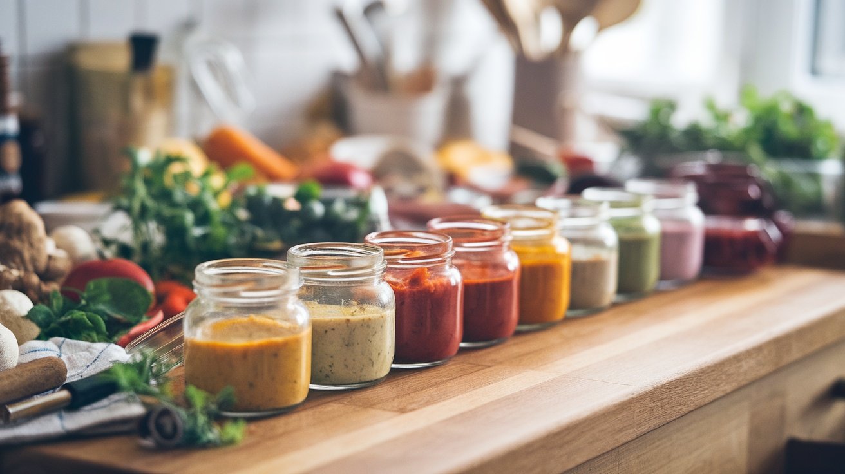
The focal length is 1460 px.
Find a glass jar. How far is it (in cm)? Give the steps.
Location: (249, 335)
Edges: (230, 259), (268, 414)
Apparent size = sqrt((268 - 230)^2 + (414 - 259)^2) = 160 px
True size ≈ 9.3 cm
Distance = focal length * true size / apparent size = 1460 * 9.3 / 160 = 84.9 cm
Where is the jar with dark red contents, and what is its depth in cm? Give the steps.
Location: (423, 297)
Edges: (411, 232), (435, 364)
Apparent size = sqrt((435 - 411)^2 + (364 - 232)^2) = 134 px
True size ≈ 8.7 cm
Distance = focal length * true size / apparent size = 1460 * 8.7 / 134 = 94.8 cm
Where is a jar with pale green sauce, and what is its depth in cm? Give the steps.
Location: (346, 313)
Edges: (335, 243), (358, 388)
Apparent size = sqrt((358 - 335)^2 + (388 - 243)^2) = 147 px
True size ≈ 9.1 cm
Distance = focal length * true size / apparent size = 1460 * 9.1 / 147 = 90.4 cm
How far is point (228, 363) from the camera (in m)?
0.839
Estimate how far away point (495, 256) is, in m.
1.009
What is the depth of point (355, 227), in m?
1.158
